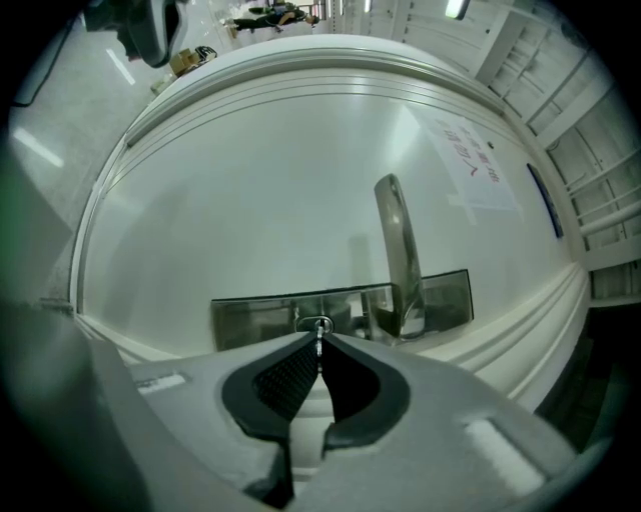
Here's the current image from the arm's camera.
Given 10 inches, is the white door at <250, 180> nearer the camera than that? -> yes
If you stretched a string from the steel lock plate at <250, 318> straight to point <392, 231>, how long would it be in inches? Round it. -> 6 inches
